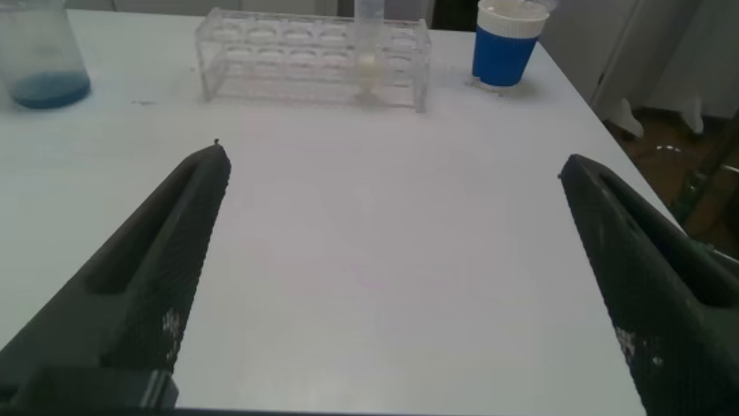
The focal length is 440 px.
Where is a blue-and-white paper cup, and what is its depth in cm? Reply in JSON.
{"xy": [510, 23], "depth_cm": 46.1}
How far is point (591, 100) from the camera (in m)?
1.601
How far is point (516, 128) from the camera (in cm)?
45.9
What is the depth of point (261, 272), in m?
0.305
